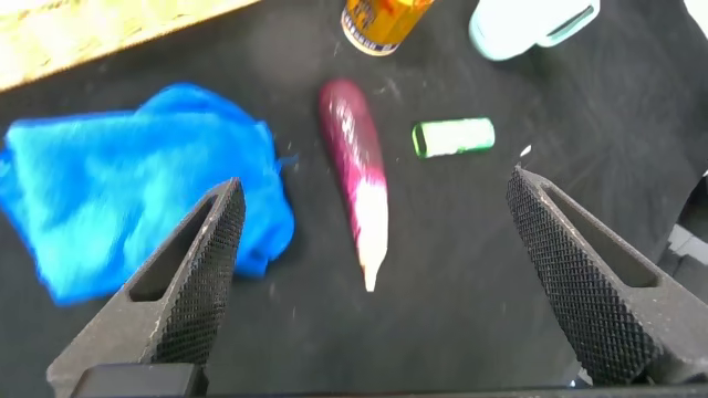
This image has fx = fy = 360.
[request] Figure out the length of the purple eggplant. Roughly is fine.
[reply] 15 cm
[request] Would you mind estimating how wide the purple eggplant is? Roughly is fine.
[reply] 4 cm
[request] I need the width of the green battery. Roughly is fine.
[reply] 3 cm
